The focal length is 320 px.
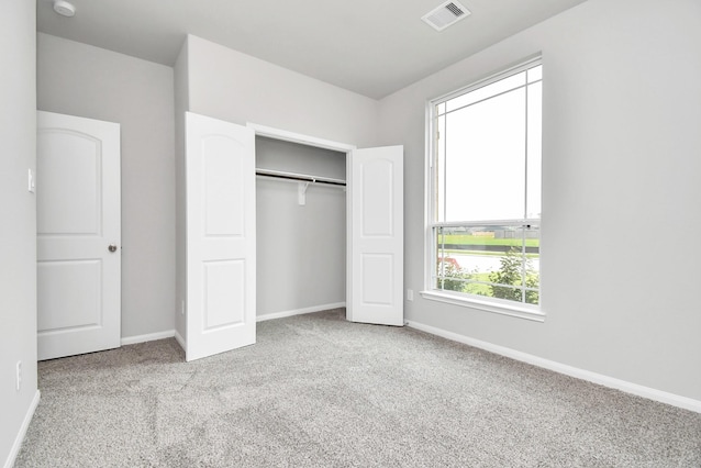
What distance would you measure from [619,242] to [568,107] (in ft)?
3.51

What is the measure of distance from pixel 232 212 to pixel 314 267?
1.67m

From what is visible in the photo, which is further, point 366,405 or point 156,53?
point 156,53

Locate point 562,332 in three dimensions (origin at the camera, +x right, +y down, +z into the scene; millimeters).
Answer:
(1622, 754, 2452)

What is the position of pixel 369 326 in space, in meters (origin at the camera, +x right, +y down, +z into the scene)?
(0.22, 1.05, 3.61)

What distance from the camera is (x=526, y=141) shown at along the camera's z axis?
277 centimetres

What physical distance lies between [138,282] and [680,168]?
433 cm

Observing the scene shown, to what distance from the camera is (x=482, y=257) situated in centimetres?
308

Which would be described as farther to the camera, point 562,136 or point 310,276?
point 310,276

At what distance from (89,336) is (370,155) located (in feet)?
10.7

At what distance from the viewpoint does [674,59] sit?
78.8 inches

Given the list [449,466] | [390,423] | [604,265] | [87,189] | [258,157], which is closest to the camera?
[449,466]

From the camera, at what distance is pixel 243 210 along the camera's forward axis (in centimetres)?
294

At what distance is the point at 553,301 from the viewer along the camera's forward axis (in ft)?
8.26

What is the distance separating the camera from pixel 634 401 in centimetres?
202

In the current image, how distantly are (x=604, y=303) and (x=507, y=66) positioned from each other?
82.7 inches

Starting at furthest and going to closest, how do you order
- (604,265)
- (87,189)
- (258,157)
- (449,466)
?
(258,157), (87,189), (604,265), (449,466)

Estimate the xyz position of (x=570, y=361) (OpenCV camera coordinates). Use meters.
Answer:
(1.65, 0.96, 2.40)

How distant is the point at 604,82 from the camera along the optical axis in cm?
227

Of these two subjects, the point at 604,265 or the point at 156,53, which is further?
the point at 156,53

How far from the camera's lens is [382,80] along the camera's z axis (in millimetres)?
3618

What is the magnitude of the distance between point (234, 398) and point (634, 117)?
3207 millimetres

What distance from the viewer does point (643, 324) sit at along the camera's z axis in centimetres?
210
